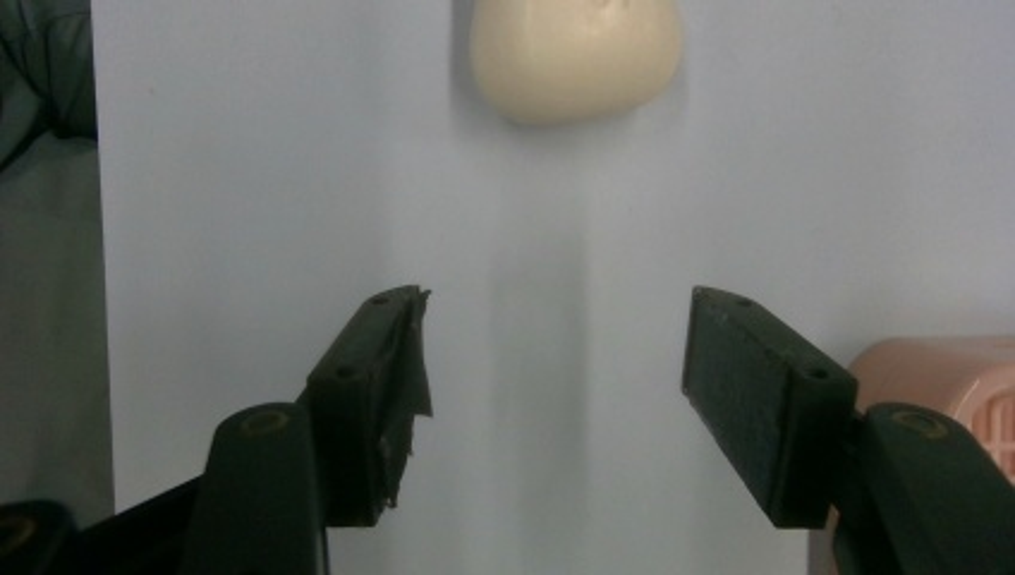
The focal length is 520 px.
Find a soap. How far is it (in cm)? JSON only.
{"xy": [575, 53], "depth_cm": 11.9}
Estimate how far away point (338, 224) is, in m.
0.141
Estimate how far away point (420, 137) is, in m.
0.141
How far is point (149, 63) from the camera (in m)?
0.133
